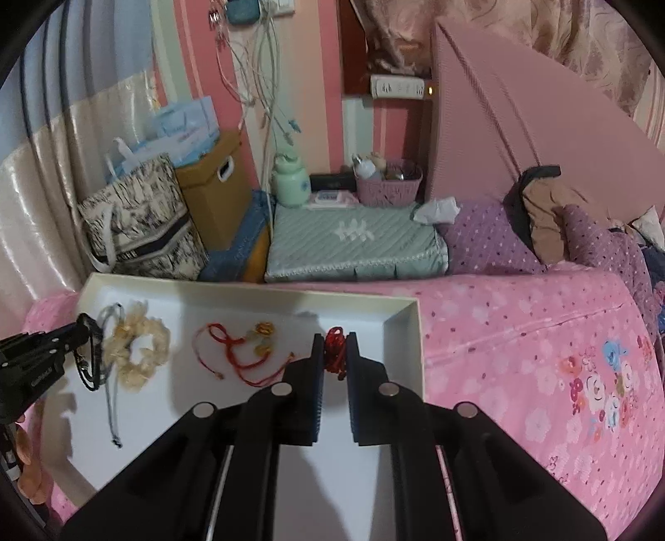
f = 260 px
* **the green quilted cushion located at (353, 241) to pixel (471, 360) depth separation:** 19.5 inches
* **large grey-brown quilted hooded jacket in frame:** false
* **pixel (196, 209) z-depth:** 21.3 inches
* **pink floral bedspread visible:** true
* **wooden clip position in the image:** can't see any wooden clip
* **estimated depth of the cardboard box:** 22.4 inches
